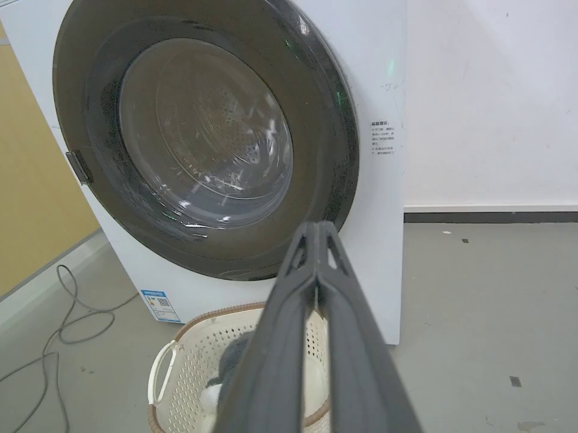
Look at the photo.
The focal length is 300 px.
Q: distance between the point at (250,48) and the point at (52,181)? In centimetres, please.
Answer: About 104.6 centimetres
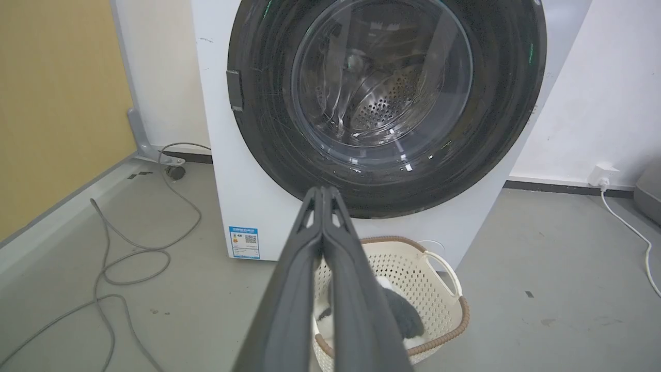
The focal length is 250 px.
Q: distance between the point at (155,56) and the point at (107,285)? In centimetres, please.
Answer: About 77.3 centimetres
